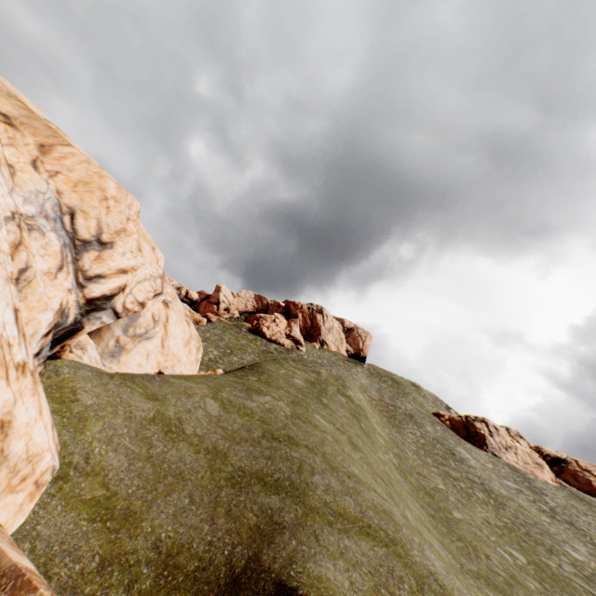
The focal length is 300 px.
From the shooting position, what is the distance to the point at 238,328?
61594mm

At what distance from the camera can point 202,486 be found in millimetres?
8609

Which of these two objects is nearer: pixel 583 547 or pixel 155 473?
pixel 155 473

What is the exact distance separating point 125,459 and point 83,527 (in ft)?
7.28

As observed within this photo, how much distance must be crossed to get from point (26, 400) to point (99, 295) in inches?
234

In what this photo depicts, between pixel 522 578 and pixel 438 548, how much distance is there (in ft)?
23.1

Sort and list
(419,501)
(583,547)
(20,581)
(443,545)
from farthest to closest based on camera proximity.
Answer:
(583,547) > (419,501) > (443,545) > (20,581)

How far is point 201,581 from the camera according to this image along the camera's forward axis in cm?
592

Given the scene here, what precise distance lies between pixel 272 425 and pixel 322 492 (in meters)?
4.60

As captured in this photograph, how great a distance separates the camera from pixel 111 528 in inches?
259

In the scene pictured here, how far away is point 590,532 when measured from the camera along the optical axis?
2658cm

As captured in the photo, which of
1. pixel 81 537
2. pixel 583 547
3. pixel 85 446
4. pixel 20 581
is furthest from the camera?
pixel 583 547

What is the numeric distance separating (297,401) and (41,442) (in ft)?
45.2

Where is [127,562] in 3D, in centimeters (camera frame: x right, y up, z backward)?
(-345, -534, -602)

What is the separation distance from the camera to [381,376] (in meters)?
65.9

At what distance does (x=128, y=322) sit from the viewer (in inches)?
596

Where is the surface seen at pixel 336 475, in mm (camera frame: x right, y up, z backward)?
(1414, -6493, -10906)

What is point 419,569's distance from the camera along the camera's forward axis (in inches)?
299

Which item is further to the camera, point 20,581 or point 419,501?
point 419,501

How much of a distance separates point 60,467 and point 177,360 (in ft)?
40.0

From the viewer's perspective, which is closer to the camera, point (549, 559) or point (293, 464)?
point (293, 464)

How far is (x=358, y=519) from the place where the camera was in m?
8.70

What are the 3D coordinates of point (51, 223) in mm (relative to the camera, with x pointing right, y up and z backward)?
(-7665, 2304, -9273)
